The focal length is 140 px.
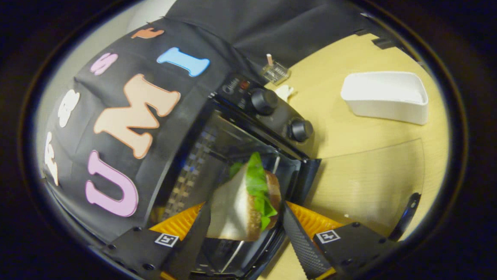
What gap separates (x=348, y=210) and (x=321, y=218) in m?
0.075

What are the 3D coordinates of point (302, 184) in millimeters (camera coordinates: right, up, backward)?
(78, -71, -179)

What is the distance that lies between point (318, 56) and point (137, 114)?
80.3 cm

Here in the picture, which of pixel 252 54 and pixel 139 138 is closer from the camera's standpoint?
pixel 139 138

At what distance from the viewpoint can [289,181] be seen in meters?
0.193

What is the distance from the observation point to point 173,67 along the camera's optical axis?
1.907ft

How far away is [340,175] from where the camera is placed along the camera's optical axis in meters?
0.165

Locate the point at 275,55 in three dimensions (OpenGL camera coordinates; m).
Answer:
(0.187, 0.678, -0.790)

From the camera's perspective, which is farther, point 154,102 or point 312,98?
point 154,102

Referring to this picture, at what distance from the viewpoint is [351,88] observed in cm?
16.1

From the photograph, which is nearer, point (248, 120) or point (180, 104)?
point (248, 120)

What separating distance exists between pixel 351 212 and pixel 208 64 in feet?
2.971

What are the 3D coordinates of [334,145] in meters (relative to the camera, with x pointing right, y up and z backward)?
(0.144, -0.009, -0.203)

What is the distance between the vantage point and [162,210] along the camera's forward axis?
0.099 meters

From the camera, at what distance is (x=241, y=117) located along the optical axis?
6.09 inches

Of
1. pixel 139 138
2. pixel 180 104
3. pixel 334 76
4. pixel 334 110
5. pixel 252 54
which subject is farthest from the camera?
pixel 252 54

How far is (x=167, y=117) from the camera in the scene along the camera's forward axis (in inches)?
21.41

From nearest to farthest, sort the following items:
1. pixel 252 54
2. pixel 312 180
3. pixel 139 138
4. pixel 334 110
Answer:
1. pixel 312 180
2. pixel 334 110
3. pixel 139 138
4. pixel 252 54

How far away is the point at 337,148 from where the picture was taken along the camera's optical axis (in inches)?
7.74

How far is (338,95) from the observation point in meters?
0.246

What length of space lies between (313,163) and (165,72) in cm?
78.6

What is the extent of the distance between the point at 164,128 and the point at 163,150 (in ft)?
0.350

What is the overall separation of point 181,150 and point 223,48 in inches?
39.19
